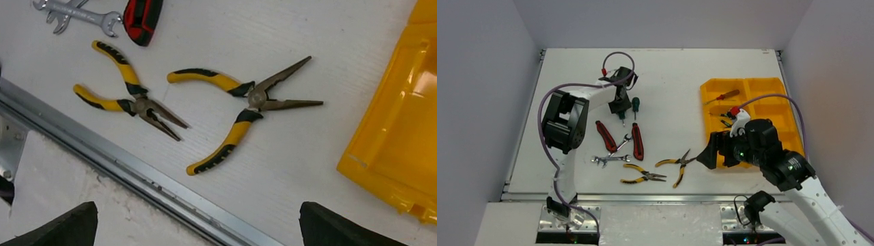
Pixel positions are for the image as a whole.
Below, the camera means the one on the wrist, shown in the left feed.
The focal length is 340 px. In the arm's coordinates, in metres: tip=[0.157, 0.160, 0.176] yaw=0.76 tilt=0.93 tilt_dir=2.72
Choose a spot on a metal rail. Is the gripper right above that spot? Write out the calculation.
Metal rail: pixel (137, 174)
Spot straight below the gripper: (290, 181)
Error right in the image ≈ -0.176 m
Error up in the image ≈ 0.003 m
Image right, in the arm's axes = (cos(yaw), sin(yaw)) = (cos(0.76), sin(0.76)) = (0.725, 0.689)
Image up, in the arm's axes = (-sin(yaw), cos(yaw)) = (-0.689, 0.725)
Move = error right · image right + error up · image up = -0.176 · (0.725, 0.689) + 0.003 · (-0.689, 0.725) = (-0.130, -0.119) m
New position = tip + move = (0.157, 0.160) + (-0.130, -0.119) = (0.027, 0.041) m
Length of the move = √((-0.130)² + (-0.119)²) = 0.176 m
Lined up (within 0.02 m)? 0.176 ≥ 0.02, so no
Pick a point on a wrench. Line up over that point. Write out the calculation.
Wrench: pixel (82, 12)
Spot straight below the gripper: (290, 181)
Error right in the image ≈ -0.251 m
Error up in the image ≈ 0.204 m
Image right, in the arm's axes = (cos(yaw), sin(yaw)) = (cos(0.76), sin(0.76)) = (0.725, 0.689)
Image up, in the arm's axes = (-sin(yaw), cos(yaw)) = (-0.689, 0.725)
Move = error right · image right + error up · image up = -0.251 · (0.725, 0.689) + 0.204 · (-0.689, 0.725) = (-0.323, -0.025) m
New position = tip + move = (0.157, 0.160) + (-0.323, -0.025) = (-0.166, 0.135) m
Length of the move = √((-0.323)² + (-0.025)²) = 0.324 m
Lined up already (within 0.02 m)? 0.324 ≥ 0.02, so no
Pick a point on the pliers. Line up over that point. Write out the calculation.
Pliers: pixel (242, 109)
Spot straight below the gripper: (290, 181)
Error right in the image ≈ -0.043 m
Error up in the image ≈ 0.068 m
Image right, in the arm's axes = (cos(yaw), sin(yaw)) = (cos(0.76), sin(0.76)) = (0.725, 0.689)
Image up, in the arm's axes = (-sin(yaw), cos(yaw)) = (-0.689, 0.725)
Move = error right · image right + error up · image up = -0.043 · (0.725, 0.689) + 0.068 · (-0.689, 0.725) = (-0.078, 0.020) m
New position = tip + move = (0.157, 0.160) + (-0.078, 0.020) = (0.079, 0.180) m
Length of the move = √((-0.078)² + 0.020²) = 0.081 m
Lined up already (within 0.02 m)? 0.081 ≥ 0.02, so no
